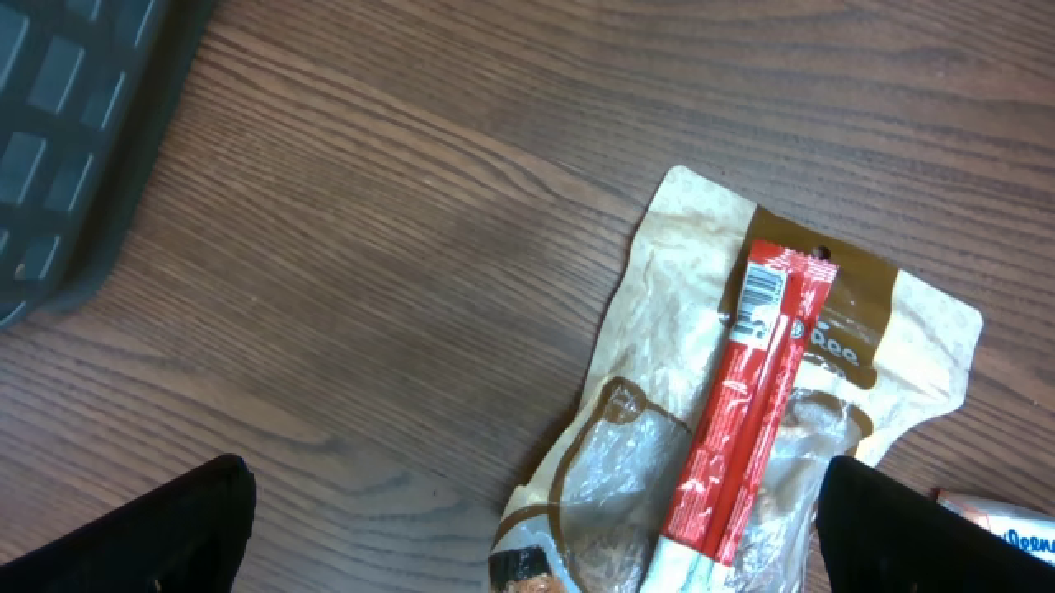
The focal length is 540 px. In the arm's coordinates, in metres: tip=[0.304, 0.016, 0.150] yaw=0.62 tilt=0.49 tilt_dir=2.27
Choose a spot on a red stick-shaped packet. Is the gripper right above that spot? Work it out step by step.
Red stick-shaped packet: pixel (788, 279)
Where the gripper would land: (541, 381)
Offset right in the image: about 0.099 m
Offset up in the image: about 0.046 m
Image right, in the arm's axes = (cos(yaw), sin(yaw)) = (cos(0.62), sin(0.62)) = (0.814, 0.581)
Image up, in the arm's axes = (-sin(yaw), cos(yaw)) = (-0.581, 0.814)
Move = offset right * image right + offset up * image up = 0.099 * (0.814, 0.581) + 0.046 * (-0.581, 0.814) = (0.054, 0.095) m
Target = tip + move = (0.304, 0.016) + (0.054, 0.095) = (0.358, 0.111) m
Length of the move = sqrt(0.054^2 + 0.095^2) = 0.109 m
Lined up (within 0.02 m)? 0.109 >= 0.02, so no
